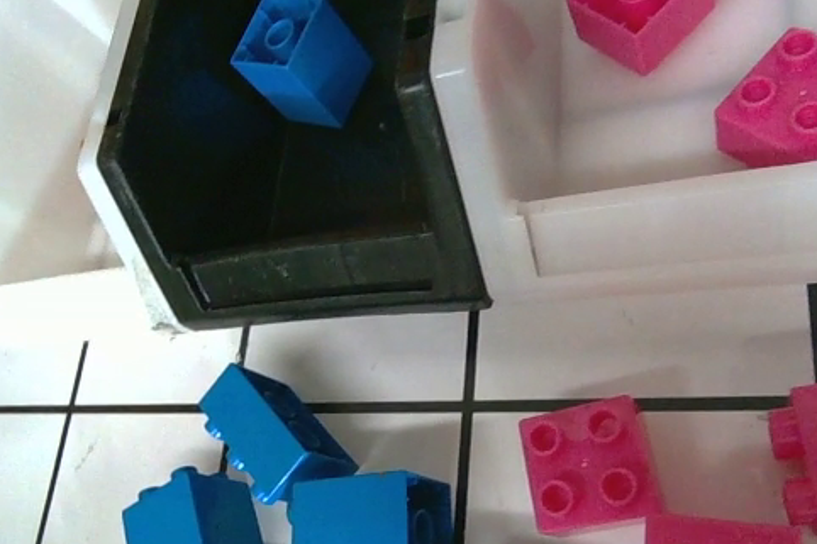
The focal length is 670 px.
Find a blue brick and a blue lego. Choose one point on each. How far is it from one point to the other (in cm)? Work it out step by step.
Blue brick: at (370, 531), depth: about 18.6 cm
Blue lego: at (299, 55), depth: about 24.2 cm
Difference across the image: about 15.9 cm
Depth difference = 24.2 - 18.6 = 5.6 cm
Straight-line distance = sqrt(difference across the image^2 + depth difference^2) = sqrt(15.9^2 + 5.6^2) = 16.9 cm
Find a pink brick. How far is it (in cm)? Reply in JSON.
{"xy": [811, 102], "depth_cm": 17.0}
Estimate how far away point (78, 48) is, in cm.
33.7
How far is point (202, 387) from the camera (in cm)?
27.6
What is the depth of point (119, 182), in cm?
21.8
